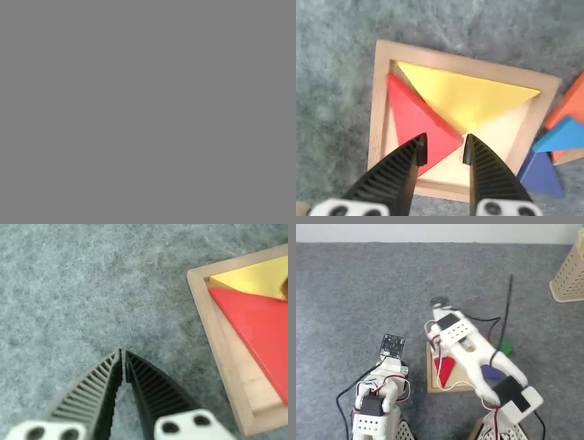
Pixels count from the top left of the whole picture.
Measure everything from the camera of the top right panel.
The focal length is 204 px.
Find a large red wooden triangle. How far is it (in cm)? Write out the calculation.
Pixel: (415, 124)
Opposite edges: (387, 85), (442, 159)
Apparent size = √((442 − 387)² + (159 − 85)²) = 92 px
True size ≈ 7.0 cm
Depth = focal length × true size ÷ apparent size = 204 × 7.0 ÷ 92 = 15.5 cm
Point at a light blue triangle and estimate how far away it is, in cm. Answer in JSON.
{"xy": [561, 135], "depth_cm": 14.8}
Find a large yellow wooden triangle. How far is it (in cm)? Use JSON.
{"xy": [462, 96], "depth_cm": 14.4}
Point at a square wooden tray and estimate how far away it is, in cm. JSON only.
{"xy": [380, 113], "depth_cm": 15.4}
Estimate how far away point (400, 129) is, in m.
0.157
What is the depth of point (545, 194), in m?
0.191
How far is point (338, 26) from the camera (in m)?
0.137
